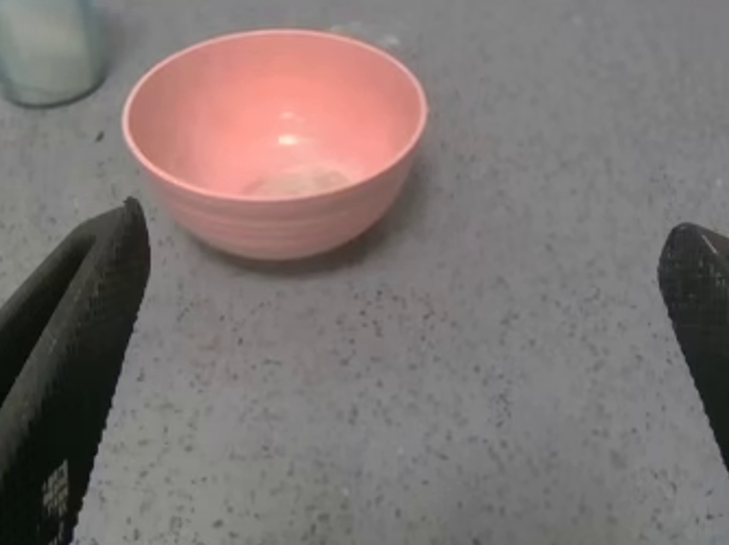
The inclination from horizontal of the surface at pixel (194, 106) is 67°.
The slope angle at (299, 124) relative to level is 58°.
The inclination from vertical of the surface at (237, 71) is 24°.
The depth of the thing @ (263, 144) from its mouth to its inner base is 6.5cm.
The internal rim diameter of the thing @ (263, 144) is 14.0cm.
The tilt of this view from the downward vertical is 44°.
